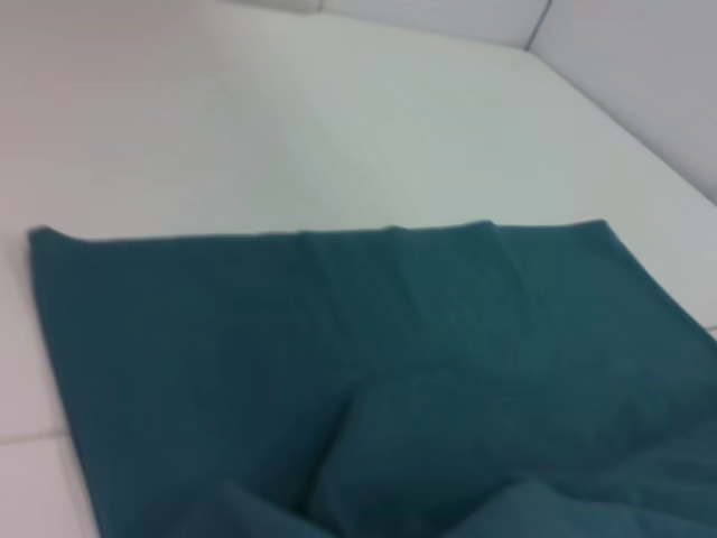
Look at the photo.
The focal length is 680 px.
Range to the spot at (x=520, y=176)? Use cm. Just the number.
72.4

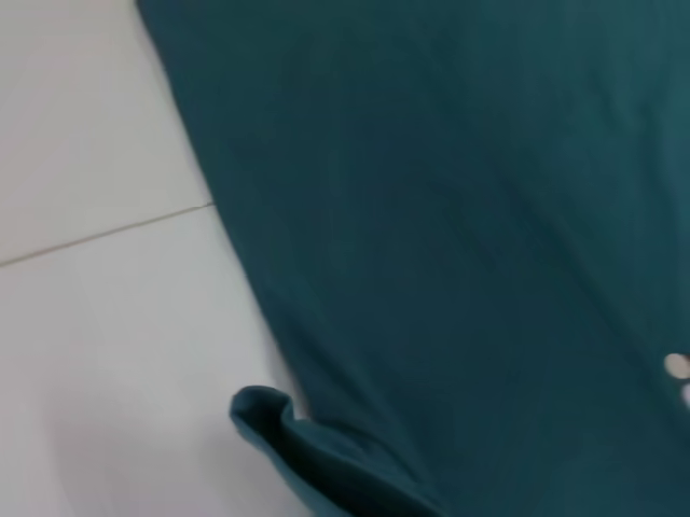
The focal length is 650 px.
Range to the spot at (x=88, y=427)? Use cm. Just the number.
28.2

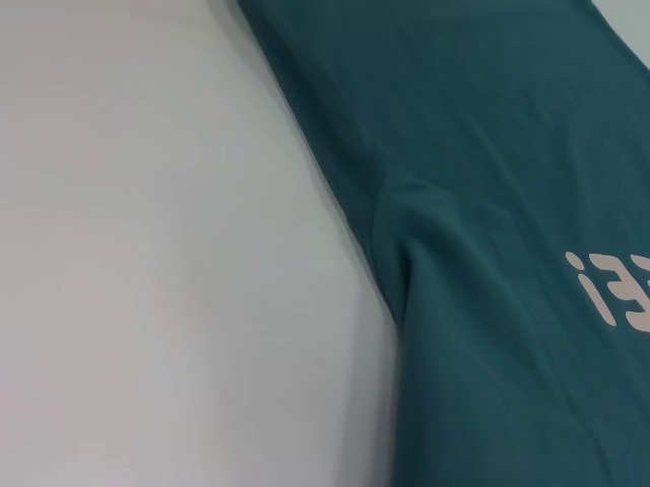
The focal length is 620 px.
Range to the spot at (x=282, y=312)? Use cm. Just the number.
24.4

